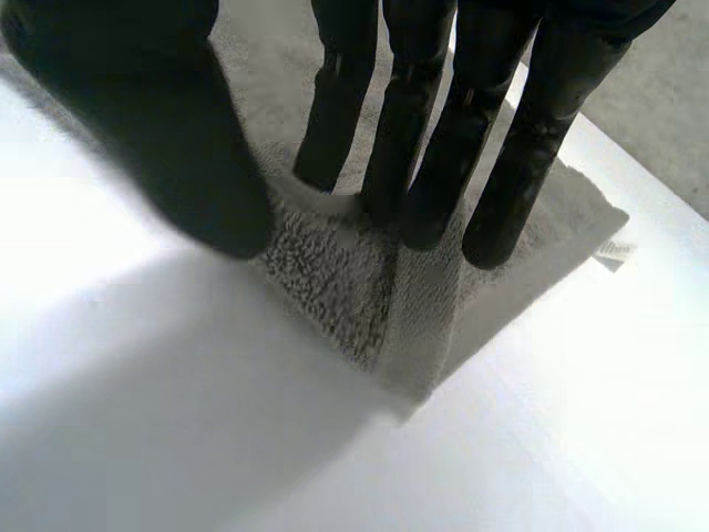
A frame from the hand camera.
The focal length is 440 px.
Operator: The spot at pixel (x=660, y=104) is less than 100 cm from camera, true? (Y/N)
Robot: Y.
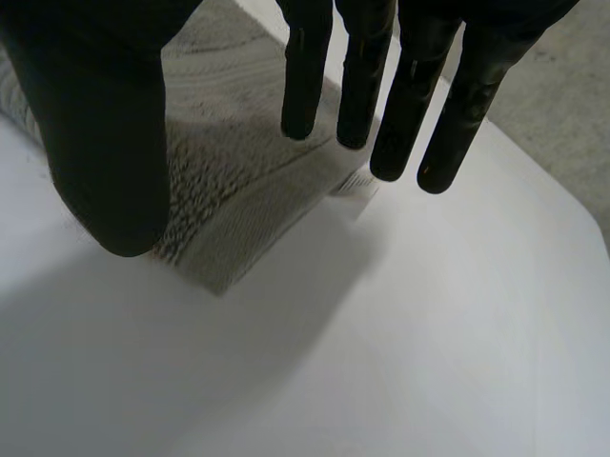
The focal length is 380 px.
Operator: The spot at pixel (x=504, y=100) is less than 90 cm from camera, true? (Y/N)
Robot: Y.
